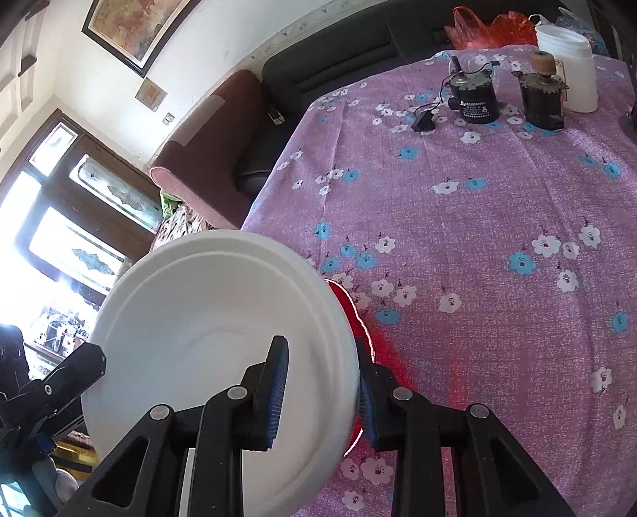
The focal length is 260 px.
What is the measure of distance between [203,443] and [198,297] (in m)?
0.10

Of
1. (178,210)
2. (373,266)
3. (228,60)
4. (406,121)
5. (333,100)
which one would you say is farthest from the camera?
(178,210)

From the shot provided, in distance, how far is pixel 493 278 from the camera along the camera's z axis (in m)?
0.17

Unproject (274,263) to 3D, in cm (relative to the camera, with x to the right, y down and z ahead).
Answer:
(-2.1, 0.2, 12.5)

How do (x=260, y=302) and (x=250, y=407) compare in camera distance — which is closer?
(x=250, y=407)

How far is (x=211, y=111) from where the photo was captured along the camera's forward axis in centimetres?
119.3

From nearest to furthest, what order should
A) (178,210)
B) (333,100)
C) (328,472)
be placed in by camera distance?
(328,472) → (333,100) → (178,210)

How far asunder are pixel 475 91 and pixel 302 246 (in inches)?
11.59

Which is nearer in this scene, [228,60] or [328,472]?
[328,472]

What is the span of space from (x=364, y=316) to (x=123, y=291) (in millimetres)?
187

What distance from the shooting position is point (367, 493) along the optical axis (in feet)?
0.45

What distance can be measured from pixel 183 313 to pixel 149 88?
8.383ft

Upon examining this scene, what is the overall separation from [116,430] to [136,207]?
3.34 metres

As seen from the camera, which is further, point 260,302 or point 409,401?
point 260,302

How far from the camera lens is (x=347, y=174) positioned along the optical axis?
34.3cm

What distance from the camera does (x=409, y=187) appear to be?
267 millimetres

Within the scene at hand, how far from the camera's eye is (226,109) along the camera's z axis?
1268 mm

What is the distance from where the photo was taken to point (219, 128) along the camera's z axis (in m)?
1.24

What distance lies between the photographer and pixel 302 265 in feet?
0.39

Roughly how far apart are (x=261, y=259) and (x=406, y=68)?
538 millimetres

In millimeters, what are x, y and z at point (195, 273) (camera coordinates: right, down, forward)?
(-71, 8, 137)

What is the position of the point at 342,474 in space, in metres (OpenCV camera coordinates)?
(0.021, 0.173, 0.155)

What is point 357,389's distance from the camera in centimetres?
8.3
